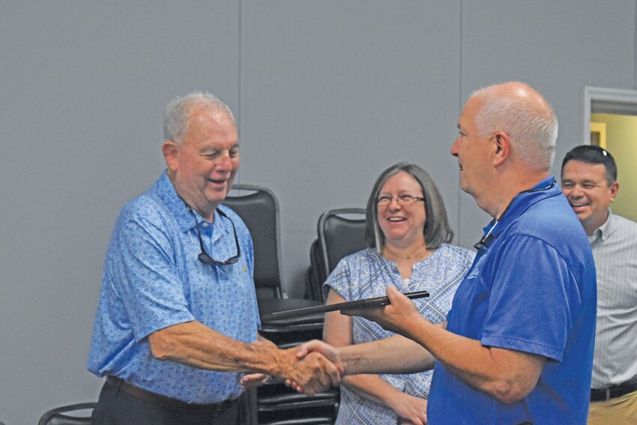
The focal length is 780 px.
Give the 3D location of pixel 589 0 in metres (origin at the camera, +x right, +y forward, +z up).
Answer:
(1.78, 5.10, 1.39)

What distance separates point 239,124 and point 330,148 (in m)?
0.54

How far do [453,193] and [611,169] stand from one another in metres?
1.50

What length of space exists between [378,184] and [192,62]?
1.47 metres

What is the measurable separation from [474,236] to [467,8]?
4.51ft

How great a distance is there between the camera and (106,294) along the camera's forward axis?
2.21 meters

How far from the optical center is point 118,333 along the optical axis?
2160mm

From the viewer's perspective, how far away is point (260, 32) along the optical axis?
4105 millimetres

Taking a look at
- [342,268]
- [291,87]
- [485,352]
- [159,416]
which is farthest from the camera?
[291,87]

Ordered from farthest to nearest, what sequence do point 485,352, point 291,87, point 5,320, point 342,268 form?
point 291,87 > point 5,320 > point 342,268 > point 485,352

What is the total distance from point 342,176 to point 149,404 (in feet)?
7.73

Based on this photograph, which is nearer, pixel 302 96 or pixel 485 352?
pixel 485 352

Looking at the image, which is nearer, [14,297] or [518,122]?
[518,122]

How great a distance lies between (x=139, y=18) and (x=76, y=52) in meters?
0.36

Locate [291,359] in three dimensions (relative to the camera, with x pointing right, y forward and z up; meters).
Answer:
(-0.08, 2.40, -0.45)

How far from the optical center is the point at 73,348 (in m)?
3.62

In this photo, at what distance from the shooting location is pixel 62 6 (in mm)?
3619

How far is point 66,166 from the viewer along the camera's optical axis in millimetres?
3625

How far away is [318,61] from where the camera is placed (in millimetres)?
4266

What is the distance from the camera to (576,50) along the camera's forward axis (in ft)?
16.5

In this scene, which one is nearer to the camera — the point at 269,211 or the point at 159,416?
the point at 159,416

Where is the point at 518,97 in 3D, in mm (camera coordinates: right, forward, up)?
(440, 1706, 253)

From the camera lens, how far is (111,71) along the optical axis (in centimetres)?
372
